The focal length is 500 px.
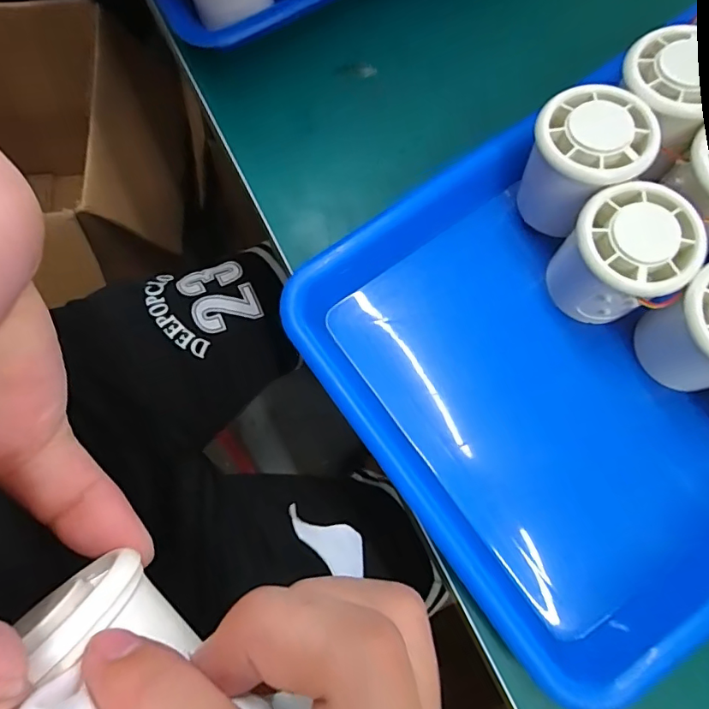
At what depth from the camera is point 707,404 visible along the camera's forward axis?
26.6 cm

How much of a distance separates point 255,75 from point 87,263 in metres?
0.451

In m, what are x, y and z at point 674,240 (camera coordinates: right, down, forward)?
(0.147, -0.053, 0.233)

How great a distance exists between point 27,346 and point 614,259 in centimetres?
23.6

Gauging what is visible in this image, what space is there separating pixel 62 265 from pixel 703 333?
28.22 inches

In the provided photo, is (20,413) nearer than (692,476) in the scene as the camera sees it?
Yes

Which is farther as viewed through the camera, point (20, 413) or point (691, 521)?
point (691, 521)

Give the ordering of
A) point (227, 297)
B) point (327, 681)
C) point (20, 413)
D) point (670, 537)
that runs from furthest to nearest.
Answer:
point (227, 297) → point (670, 537) → point (20, 413) → point (327, 681)

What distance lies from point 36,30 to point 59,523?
3.057 feet

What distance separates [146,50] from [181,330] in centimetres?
64.2

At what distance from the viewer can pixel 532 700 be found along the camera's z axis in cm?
23.3

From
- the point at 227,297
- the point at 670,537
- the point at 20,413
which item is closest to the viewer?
the point at 20,413

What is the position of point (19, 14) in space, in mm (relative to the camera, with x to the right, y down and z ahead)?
(-502, -507, 748)

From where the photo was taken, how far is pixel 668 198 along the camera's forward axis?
0.241m

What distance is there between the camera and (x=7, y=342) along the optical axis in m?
0.131

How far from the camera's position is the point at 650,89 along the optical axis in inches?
10.06

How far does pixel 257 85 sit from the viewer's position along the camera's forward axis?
353 millimetres

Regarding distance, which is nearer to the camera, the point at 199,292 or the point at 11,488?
the point at 11,488

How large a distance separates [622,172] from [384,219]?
116mm

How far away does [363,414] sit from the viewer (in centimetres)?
26.6

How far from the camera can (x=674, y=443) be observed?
0.263 meters

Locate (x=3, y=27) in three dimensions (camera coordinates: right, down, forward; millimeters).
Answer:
(-535, -497, 762)

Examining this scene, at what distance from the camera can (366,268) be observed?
0.928 ft
